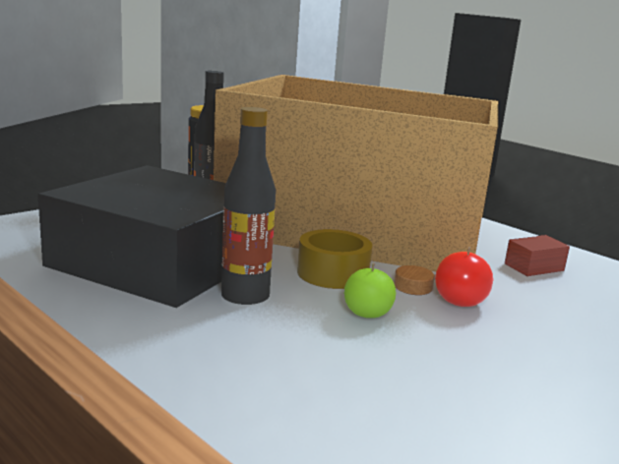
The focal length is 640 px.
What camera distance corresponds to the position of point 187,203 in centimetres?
81.6

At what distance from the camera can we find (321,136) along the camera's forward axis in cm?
90.4

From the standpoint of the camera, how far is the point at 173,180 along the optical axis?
0.91 metres

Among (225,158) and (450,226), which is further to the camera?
(225,158)

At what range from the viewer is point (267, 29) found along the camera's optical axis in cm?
211.0

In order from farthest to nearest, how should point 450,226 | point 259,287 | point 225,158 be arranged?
point 225,158, point 450,226, point 259,287

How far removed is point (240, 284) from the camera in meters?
0.77

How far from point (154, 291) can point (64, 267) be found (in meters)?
0.14

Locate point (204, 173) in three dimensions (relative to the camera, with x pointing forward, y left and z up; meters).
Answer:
(1.076, 0.174, 0.097)

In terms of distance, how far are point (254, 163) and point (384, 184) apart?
0.779 ft

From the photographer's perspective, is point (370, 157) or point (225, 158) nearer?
point (370, 157)

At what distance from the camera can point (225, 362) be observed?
2.148 feet

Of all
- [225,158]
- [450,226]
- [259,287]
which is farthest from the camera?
[225,158]

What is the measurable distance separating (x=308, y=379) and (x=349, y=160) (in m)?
0.37

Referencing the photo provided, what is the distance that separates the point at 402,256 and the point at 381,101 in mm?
355

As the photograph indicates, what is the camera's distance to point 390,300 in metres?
0.74

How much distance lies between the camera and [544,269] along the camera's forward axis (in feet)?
3.08

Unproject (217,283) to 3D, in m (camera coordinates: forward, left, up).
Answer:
(0.828, 0.116, -0.066)

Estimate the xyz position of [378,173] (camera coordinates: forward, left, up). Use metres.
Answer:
(0.898, -0.097, 0.083)

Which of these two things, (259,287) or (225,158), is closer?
(259,287)

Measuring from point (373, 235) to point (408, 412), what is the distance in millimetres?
375

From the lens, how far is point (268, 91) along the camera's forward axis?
1111mm

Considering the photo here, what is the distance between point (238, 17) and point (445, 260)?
5.388 ft
